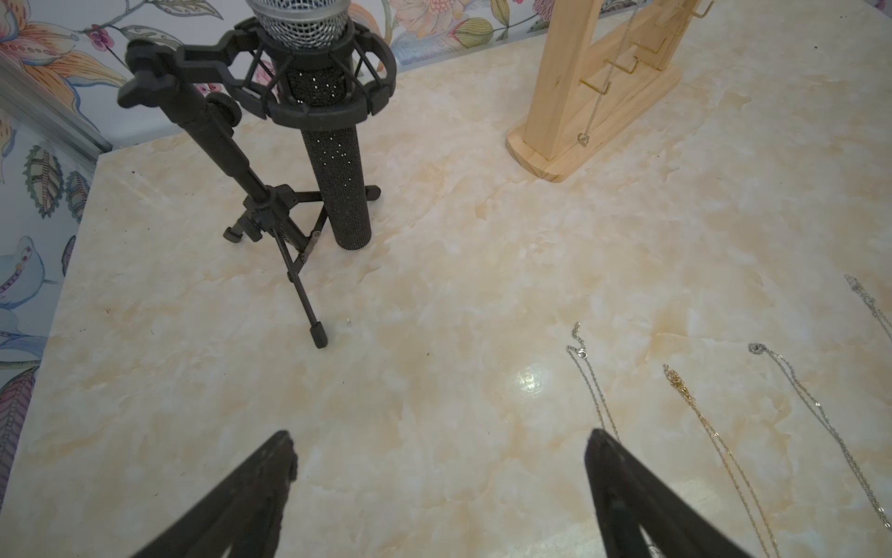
Q1. Should the gripper move to the right or to the left in order to pull away from the tripod at [209, 117]?
A1. right

Q2. To place the microphone at [304, 24] at the tripod at [209, 117], would a person move it down or up in the picture?
A2. down

Q3. Horizontally in the image, which side of the microphone at [304, 24] is the gripper on?
A3. right

